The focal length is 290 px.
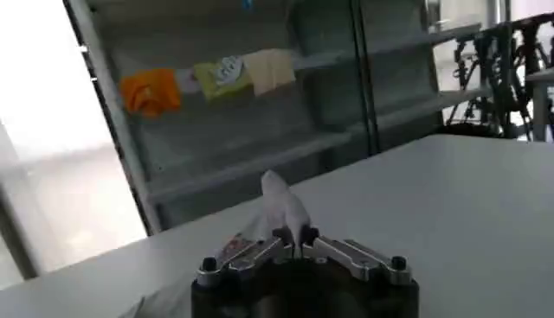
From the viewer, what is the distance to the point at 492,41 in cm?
184.5

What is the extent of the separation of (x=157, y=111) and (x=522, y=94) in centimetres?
223.1

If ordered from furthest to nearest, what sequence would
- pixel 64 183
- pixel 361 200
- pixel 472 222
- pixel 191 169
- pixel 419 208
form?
1. pixel 64 183
2. pixel 191 169
3. pixel 361 200
4. pixel 419 208
5. pixel 472 222

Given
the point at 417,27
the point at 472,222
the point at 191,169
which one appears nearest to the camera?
the point at 472,222

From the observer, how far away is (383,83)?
183.2 cm

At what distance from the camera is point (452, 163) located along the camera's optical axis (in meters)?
0.568

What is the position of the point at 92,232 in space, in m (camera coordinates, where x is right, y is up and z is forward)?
(-1.001, -0.375, 1.526)

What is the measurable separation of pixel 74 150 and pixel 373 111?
1475 millimetres

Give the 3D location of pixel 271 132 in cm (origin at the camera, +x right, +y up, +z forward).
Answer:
(-3.6, 16.5, 158.3)

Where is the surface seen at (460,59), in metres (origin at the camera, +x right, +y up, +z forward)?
(1.302, 0.740, 2.024)

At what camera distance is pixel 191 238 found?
1.637 feet

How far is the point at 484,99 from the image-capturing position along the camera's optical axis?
6.391 ft

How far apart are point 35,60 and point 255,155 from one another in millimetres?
1137

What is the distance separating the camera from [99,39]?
1.243m

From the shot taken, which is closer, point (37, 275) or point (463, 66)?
point (37, 275)

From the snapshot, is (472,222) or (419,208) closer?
(472,222)

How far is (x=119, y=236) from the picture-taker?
156.6 centimetres

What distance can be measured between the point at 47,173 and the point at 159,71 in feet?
3.056

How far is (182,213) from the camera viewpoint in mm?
1432

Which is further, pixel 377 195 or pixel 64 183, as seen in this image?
pixel 64 183

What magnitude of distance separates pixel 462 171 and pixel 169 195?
36.16 inches

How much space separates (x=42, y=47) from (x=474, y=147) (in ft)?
5.814

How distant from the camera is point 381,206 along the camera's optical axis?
1.527 ft
